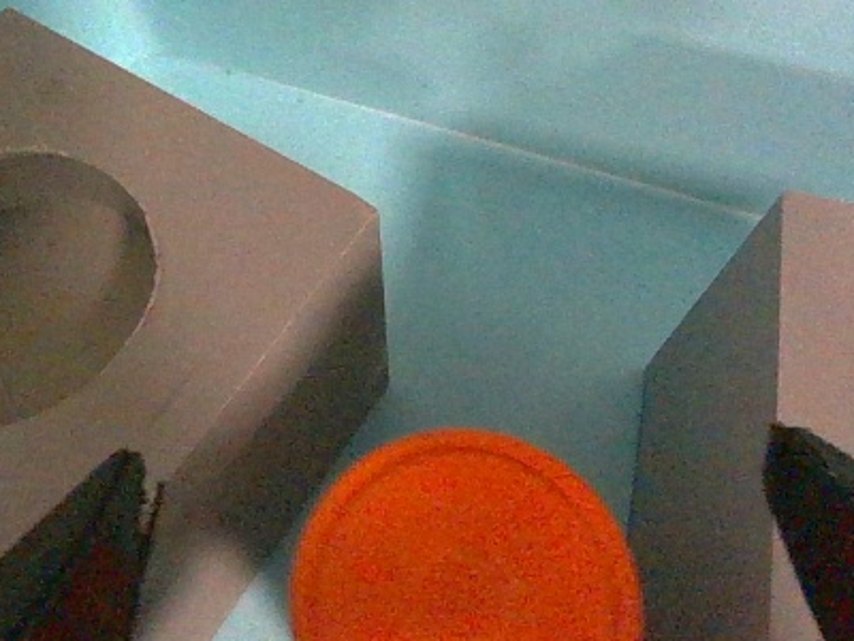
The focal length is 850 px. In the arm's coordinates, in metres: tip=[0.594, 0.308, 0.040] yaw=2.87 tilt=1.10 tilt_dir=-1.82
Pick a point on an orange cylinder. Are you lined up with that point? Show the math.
Orange cylinder: at (466, 595)
Where the gripper would land if lowered straight down: (410, 525)
Gap right in the image ≈ 0.008 m
Gap up in the image ≈ -0.009 m
Image right, in the arm's axes = (cos(yaw), sin(yaw)) = (cos(2.87), sin(2.87)) = (-0.963, 0.268)
Image up, in the arm's axes = (-sin(yaw), cos(yaw)) = (-0.268, -0.963)
Move = gap right × image right + gap up × image up = 0.008 × (-0.963, 0.268) + (-0.009) × (-0.268, -0.963) = (-0.005, 0.011) m
Target = tip + move = (0.594, 0.308) + (-0.005, 0.011) = (0.589, 0.319) m
Distance to move = √((-0.005)² + 0.011²) = 0.012 m
Lined up (within 0.02 m)? 0.012 < 0.02, so yes
